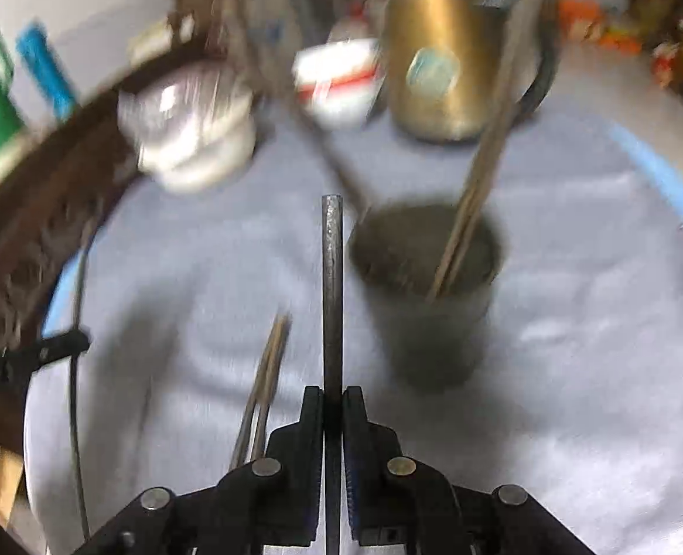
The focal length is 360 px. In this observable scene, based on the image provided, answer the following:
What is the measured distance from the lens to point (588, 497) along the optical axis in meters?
0.153

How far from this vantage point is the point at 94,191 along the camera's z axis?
1.713 feet

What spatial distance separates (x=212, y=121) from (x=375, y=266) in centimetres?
35.4

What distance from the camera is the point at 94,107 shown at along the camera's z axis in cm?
48.5

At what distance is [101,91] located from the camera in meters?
0.491

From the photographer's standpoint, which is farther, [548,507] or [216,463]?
[216,463]

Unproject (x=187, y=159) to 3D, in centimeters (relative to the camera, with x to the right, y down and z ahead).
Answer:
(-20.0, -15.8, 42.5)

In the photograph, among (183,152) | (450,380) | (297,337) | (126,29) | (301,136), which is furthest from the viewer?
(126,29)

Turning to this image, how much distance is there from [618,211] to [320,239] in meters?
0.313

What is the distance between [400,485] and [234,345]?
248mm

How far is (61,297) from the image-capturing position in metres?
0.420

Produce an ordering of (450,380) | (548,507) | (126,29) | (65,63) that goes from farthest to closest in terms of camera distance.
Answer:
1. (126,29)
2. (65,63)
3. (450,380)
4. (548,507)

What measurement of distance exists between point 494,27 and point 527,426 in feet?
1.289

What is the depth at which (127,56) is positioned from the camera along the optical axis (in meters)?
1.466

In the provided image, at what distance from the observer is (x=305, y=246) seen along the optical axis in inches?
13.86

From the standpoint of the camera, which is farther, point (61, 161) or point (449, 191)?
point (61, 161)

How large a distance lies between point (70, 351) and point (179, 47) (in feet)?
2.553

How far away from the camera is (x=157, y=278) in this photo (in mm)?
383

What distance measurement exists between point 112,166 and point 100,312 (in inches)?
13.27

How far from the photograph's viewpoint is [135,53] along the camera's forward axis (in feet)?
4.422

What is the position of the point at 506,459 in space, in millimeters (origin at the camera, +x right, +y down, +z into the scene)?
(104, 111, 187)

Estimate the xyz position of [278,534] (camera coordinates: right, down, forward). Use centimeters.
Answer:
(-1.3, 5.4, 6.1)

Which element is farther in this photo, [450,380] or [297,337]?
[297,337]
